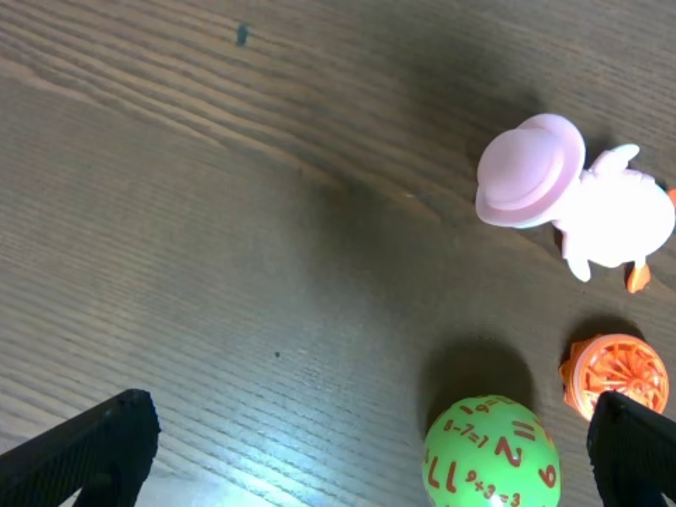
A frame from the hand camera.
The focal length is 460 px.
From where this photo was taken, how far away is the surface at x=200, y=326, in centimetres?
26.9 centimetres

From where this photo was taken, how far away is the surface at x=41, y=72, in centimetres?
29.2 centimetres

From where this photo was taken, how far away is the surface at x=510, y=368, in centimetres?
26.1 centimetres

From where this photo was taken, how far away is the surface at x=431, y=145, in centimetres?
28.0 centimetres

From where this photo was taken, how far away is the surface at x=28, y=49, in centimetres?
29.4 centimetres

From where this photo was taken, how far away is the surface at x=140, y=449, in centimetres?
9.5 centimetres

